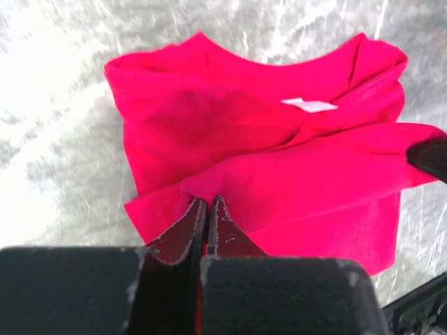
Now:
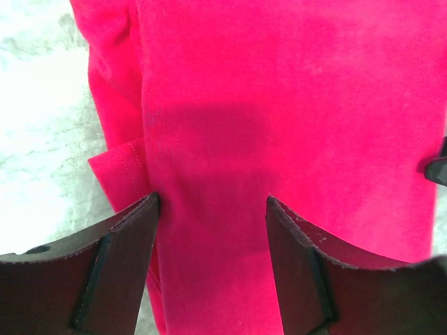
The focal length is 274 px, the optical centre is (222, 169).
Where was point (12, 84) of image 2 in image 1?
[58, 110]
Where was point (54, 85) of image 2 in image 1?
[90, 109]
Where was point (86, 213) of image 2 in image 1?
[118, 209]
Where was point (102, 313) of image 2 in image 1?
on the gripper
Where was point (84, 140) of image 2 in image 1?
[115, 152]
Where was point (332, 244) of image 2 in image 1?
on the gripper
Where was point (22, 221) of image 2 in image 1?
[69, 217]
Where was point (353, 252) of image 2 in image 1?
on the gripper
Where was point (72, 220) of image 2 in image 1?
[107, 215]
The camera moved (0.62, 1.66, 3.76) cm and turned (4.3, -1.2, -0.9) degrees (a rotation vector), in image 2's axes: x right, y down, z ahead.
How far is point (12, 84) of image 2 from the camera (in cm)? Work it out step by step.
Same point in image 1: (58, 110)
Lens distortion: small
Corrected for the turn = (58, 110) rotated by (-4.3, 1.2, 0.9) degrees = (69, 129)
Shift in x = 69 - 12 = 57 px
Pixels from centre = 69 - 222 = -153 px
Depth = (focal length × move right - pixels from centre × move ahead) / shift = (274 × 0.62 - (-153) × 3.76) / 57 = (169.88 - (-575.28)) / 57 = 745.16 / 57 = 13.1 cm
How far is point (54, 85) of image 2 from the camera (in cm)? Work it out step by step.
Same point in image 1: (90, 109)
Lens distortion: small
Corrected for the turn = (90, 109) rotated by (-4.3, 1.2, 0.9) degrees = (100, 129)
Shift in x = 100 - 54 = 46 px
Pixels from centre = 100 - 222 = -122 px
Depth = (focal length × move right - pixels from centre × move ahead) / shift = (274 × 0.62 - (-122) × 3.76) / 46 = (169.88 - (-458.72)) / 46 = 628.6 / 46 = 13.7 cm
